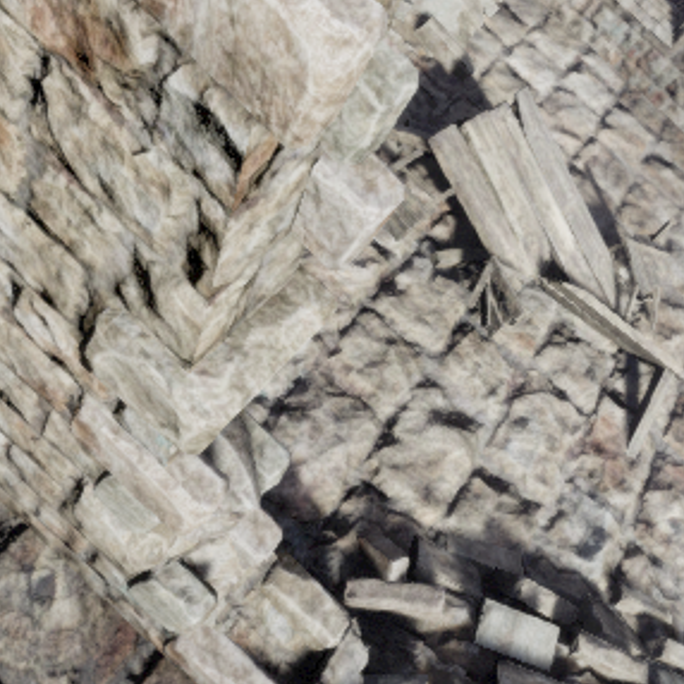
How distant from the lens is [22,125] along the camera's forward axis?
7.95ft

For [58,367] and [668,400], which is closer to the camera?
[58,367]

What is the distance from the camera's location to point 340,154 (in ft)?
7.63

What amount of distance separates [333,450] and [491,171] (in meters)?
3.17

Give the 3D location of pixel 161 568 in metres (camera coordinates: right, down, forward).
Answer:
(-0.93, 1.15, 4.67)

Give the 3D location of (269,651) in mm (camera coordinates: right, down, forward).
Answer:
(-393, 1812, 5302)

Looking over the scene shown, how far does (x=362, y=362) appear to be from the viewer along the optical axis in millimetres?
7013

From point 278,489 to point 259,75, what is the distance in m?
4.95

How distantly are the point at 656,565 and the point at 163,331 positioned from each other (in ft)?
20.5

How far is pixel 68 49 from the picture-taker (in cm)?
205

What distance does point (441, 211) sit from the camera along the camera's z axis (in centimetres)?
812

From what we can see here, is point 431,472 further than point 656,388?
No

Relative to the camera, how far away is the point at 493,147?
24.9 feet

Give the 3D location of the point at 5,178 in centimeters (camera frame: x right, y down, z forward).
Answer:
(-112, -57, 270)

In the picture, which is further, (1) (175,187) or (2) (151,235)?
(2) (151,235)

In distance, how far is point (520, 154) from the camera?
7.78 m

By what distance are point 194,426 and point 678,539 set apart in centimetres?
630

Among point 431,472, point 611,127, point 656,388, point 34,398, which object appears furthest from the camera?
point 611,127

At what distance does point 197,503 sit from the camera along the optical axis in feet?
11.8

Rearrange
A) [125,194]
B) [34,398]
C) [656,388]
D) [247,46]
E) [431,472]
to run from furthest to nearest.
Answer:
[656,388] → [431,472] → [34,398] → [125,194] → [247,46]

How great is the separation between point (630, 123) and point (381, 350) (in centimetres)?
596

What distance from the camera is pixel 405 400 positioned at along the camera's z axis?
7043 millimetres

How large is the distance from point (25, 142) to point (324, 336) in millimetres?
4587
